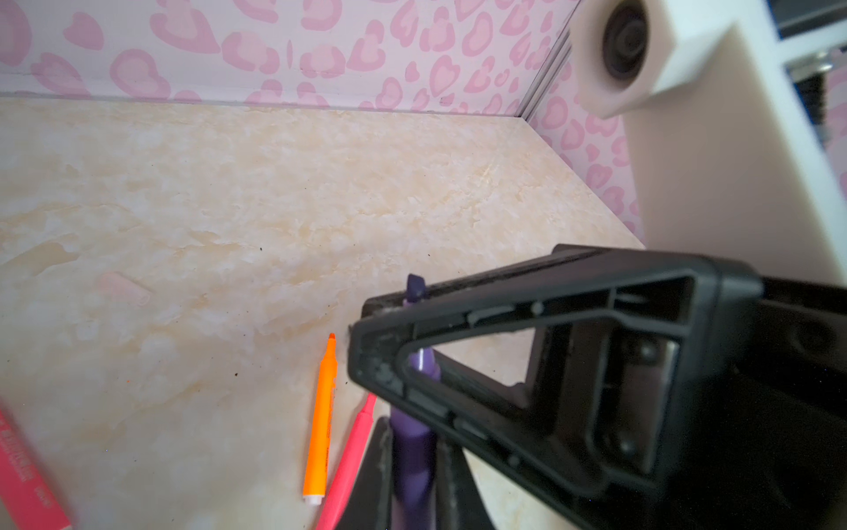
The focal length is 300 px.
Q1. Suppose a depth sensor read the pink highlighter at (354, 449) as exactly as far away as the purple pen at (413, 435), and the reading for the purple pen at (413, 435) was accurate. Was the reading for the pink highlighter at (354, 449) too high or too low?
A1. too low

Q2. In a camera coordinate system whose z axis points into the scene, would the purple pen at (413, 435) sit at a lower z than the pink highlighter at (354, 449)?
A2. yes

